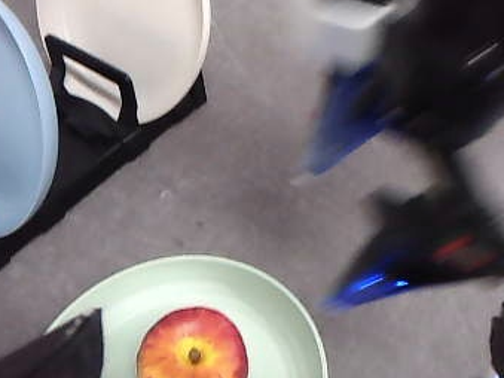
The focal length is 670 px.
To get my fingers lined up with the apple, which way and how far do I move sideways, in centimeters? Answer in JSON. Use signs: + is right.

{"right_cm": -6.8}

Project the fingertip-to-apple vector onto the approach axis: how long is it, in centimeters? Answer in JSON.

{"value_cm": 24.9}

